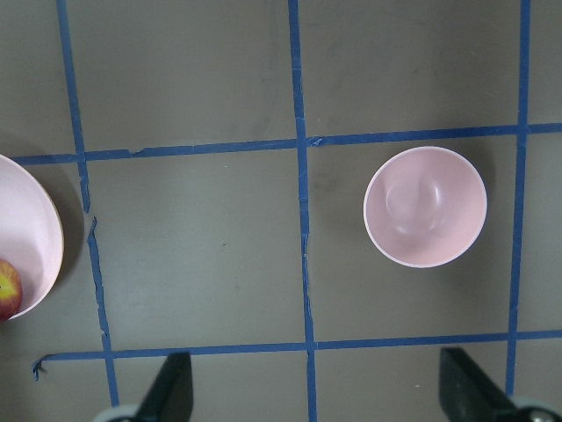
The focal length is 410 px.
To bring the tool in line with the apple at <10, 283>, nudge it left.
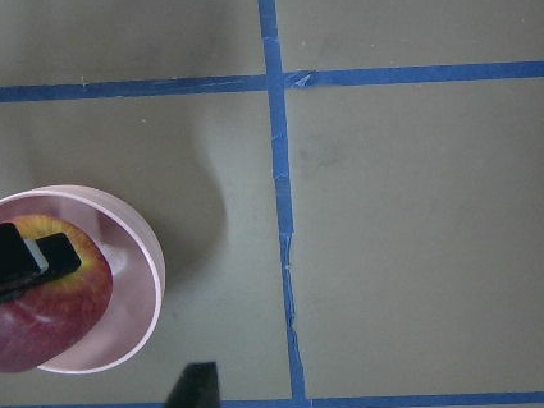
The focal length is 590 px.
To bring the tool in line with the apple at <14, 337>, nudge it left.
